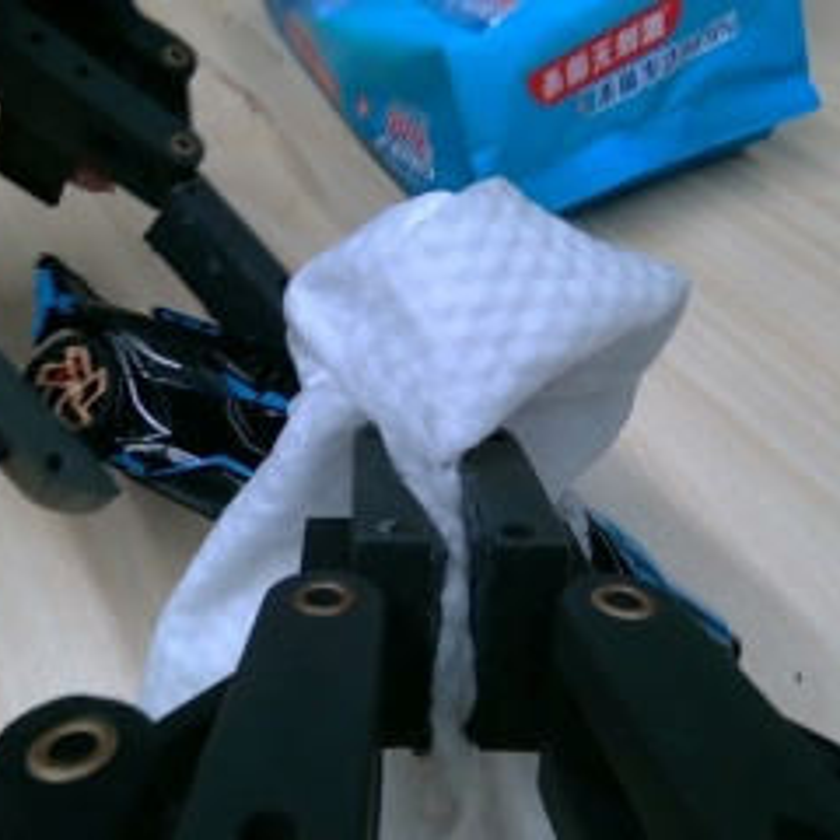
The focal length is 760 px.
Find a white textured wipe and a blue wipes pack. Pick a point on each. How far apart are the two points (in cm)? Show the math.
White textured wipe: at (481, 323), depth ≈ 8.9 cm
Blue wipes pack: at (572, 96), depth ≈ 20.8 cm
Difference across the image ≈ 9.0 cm
Depth difference = 20.8 - 8.9 = 11.9 cm
Straight-line distance = √(difference across the image² + depth difference²) = √(9.0² + 11.9²) = 14.9 cm
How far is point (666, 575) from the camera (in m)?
0.168
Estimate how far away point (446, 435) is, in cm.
8.8
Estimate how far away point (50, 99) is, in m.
0.155
